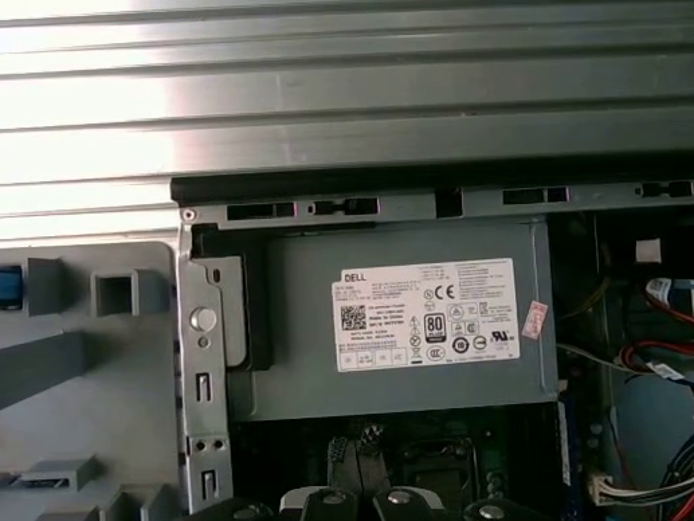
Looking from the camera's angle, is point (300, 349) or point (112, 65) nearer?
point (300, 349)

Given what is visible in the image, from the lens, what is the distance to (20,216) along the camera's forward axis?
0.364m

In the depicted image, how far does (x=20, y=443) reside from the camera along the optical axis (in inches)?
14.02

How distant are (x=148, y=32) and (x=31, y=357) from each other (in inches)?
9.27

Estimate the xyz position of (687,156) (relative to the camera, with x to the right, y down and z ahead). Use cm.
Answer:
(14.0, -4.3, 22.3)

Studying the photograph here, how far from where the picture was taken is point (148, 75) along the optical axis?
1.217 feet

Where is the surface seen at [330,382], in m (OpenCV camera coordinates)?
(-0.007, 0.050, 0.221)

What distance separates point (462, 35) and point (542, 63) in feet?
0.205

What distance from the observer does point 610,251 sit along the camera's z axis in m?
0.322

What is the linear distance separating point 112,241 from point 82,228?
2.3 centimetres

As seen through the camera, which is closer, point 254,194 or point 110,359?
point 254,194

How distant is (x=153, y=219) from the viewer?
0.370 meters

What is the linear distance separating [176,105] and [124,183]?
67 mm

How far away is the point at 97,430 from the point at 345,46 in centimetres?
32.3

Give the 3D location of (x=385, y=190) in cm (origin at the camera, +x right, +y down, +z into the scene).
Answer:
(1.5, -2.8, 21.3)

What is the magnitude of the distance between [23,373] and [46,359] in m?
0.030

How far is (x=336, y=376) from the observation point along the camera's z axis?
0.221 meters

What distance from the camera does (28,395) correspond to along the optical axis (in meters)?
0.290

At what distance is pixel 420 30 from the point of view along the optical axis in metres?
0.384

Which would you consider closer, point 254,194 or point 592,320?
point 254,194

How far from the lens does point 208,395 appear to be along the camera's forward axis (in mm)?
205
